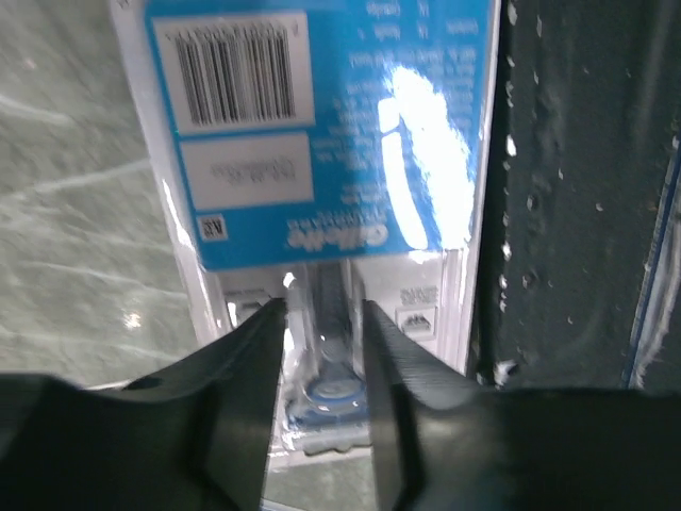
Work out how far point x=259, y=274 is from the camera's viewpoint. approximately 14.4 centimetres
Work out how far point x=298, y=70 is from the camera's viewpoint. approximately 9.8 centimetres
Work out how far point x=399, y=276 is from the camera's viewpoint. approximately 15.1 centimetres
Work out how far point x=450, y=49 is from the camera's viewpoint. approximately 10.0 centimetres
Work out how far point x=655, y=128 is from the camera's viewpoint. approximately 13.6 centimetres
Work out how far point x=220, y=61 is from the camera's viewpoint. approximately 9.5 centimetres
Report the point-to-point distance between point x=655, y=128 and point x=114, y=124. approximately 17.0 centimetres
